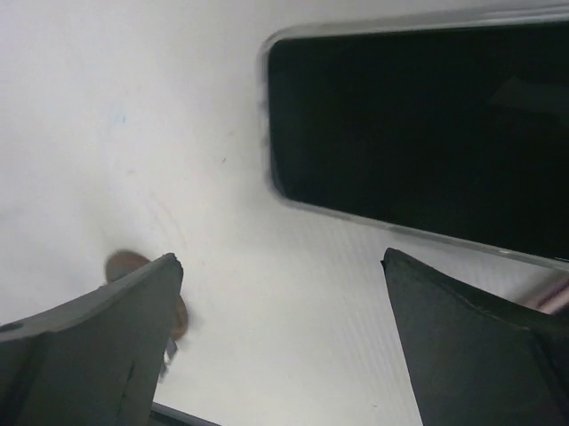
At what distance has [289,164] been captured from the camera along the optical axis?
6.12 inches

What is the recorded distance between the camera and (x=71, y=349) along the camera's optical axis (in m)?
0.074

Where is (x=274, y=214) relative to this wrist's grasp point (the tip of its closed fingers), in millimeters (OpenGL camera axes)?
(-5, 19, -37)

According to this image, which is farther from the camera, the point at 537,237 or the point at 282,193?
the point at 282,193

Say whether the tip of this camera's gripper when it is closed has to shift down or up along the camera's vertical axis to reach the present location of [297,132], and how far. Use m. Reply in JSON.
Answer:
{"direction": "up", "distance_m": 0.054}

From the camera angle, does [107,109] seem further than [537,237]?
Yes

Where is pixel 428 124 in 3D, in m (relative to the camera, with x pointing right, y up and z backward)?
(0.049, 0.032, -0.119)

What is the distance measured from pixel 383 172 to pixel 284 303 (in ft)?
0.374

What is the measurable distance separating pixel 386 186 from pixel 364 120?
27 mm

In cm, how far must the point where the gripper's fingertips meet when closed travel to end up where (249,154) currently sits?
5.9

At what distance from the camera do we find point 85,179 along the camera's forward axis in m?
0.267

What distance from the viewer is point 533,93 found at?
10.0cm

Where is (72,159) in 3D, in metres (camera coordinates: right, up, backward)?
(-0.164, 0.045, -0.264)

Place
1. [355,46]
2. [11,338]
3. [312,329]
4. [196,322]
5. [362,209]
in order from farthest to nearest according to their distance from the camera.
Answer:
[196,322] → [312,329] → [362,209] → [355,46] → [11,338]

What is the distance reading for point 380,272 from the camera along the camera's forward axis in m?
0.169

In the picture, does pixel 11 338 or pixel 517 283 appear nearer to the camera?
pixel 11 338

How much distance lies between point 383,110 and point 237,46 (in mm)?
74

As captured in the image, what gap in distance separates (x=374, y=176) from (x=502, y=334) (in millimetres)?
80

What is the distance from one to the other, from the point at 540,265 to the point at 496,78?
6.6cm

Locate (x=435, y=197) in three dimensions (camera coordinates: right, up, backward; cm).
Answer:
(5.5, 0.8, -12.8)

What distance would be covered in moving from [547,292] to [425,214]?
5.6 centimetres

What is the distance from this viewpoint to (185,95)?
0.593 ft

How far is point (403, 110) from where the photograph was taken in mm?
121

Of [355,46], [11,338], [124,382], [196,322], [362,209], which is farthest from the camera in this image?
[196,322]

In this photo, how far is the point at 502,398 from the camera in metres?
0.070

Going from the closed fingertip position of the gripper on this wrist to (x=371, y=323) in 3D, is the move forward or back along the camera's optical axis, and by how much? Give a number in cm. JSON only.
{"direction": "forward", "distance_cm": 3.7}

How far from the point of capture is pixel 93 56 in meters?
0.202
